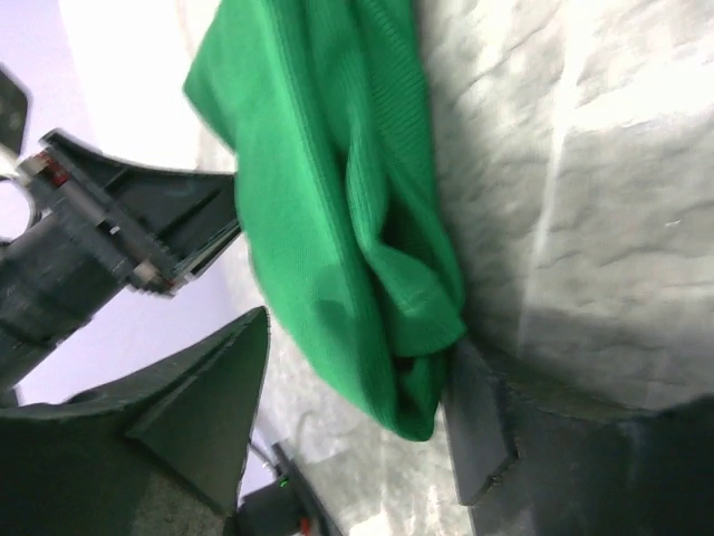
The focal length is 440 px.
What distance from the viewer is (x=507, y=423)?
2.87 inches

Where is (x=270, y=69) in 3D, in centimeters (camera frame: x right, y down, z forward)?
(-2.7, -5.6, 12.4)

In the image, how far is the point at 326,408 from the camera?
0.326 meters

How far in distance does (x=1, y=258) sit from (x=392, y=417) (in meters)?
0.225

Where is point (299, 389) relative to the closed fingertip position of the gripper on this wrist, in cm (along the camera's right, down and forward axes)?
(-5.5, 9.3, 24.6)

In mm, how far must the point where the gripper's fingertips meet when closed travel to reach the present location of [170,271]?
138

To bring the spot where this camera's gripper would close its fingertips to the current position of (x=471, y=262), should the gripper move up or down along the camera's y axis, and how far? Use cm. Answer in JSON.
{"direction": "up", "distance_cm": 1.9}

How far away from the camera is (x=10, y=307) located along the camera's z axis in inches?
8.76

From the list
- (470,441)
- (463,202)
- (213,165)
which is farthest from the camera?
(213,165)

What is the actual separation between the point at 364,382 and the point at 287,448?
0.474 metres

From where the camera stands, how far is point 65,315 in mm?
238

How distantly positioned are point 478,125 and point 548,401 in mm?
71

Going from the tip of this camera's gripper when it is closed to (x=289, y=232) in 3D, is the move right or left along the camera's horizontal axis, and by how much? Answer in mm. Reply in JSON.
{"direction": "left", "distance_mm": 21}

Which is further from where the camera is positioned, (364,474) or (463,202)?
(364,474)

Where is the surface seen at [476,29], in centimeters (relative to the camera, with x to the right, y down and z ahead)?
(2.7, -5.7, 10.5)

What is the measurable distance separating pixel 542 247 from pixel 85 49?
773mm

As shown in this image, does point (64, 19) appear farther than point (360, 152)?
Yes

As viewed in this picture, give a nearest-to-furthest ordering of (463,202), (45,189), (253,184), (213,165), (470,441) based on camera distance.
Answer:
(470,441) < (463,202) < (253,184) < (45,189) < (213,165)

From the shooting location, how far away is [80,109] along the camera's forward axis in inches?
26.23

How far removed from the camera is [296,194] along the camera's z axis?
0.447 ft

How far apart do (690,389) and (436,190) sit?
81 mm

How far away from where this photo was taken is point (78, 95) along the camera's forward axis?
66.5 centimetres

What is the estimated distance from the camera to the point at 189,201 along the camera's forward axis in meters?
0.257

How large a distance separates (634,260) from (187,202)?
23.6 cm

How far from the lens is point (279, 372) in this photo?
46.4 cm

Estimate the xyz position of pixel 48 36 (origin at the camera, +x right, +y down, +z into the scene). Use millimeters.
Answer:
(-475, -343, 649)

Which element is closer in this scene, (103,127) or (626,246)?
(626,246)
